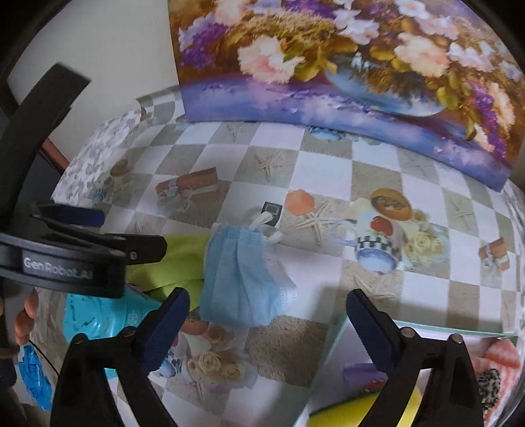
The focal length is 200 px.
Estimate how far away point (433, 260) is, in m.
0.156
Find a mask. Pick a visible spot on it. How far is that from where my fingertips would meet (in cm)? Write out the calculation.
Where the fingertips would meet: pixel (267, 287), depth ~ 12.9 cm
Mask: pixel (248, 289), depth ~ 14.2 cm
Ahead = object depth - fingertip depth = 14.2 - 12.9 = 1.3 cm
Right of the fingertips ~ -1.4 cm
Down from the fingertips ~ 0.6 cm
Straight-line distance = sqrt(ahead**2 + right**2 + down**2) = sqrt(1.3**2 + (-1.4)**2 + 0.6**2) = 2.0 cm
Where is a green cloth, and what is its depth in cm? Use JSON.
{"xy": [181, 269], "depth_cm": 17.6}
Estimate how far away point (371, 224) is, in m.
0.183
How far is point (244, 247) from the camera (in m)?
0.157
